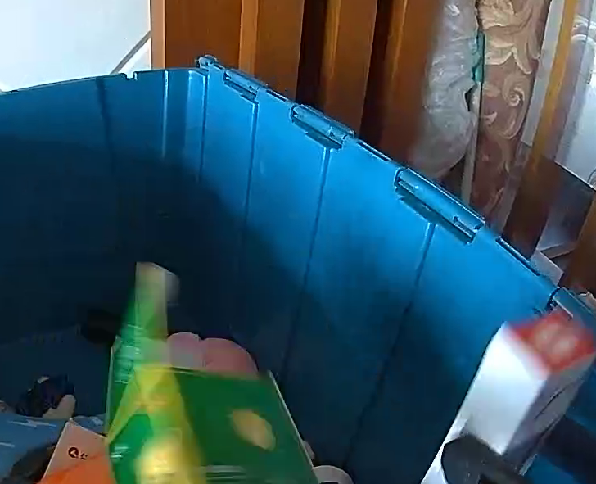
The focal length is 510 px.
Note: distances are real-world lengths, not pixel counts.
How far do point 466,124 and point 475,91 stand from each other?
0.080 meters

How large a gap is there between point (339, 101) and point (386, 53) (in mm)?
149

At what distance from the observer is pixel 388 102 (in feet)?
3.022

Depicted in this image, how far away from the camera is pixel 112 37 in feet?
1.965

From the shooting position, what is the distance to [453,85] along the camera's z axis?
1000 mm

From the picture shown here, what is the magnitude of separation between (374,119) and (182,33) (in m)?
0.410

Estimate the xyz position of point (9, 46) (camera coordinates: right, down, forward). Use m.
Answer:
(-0.361, -0.289, 0.568)

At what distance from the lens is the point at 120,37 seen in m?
0.603

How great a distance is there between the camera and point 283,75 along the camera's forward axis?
77.1 cm

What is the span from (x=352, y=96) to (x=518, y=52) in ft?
1.590

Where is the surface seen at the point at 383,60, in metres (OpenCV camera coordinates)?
(0.173, -0.341, 0.895)

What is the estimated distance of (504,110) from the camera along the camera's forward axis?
107.5cm

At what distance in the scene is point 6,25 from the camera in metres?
0.551

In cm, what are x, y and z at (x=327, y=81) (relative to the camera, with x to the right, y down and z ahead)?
(6.1, -27.1, 82.4)

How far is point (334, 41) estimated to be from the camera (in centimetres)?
79.4

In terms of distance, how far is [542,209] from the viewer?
1.330 meters
